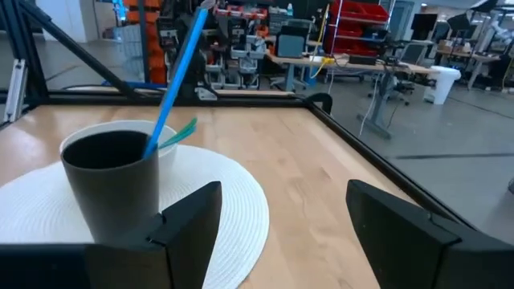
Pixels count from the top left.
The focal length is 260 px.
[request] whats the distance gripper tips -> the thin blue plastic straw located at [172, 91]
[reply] ~16.6cm.
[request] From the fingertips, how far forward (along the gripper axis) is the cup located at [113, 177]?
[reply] ~9.3cm.
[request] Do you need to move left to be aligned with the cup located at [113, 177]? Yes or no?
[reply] Yes.
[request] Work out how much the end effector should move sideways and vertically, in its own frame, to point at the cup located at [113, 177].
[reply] 12.8cm left and 4.3cm down.
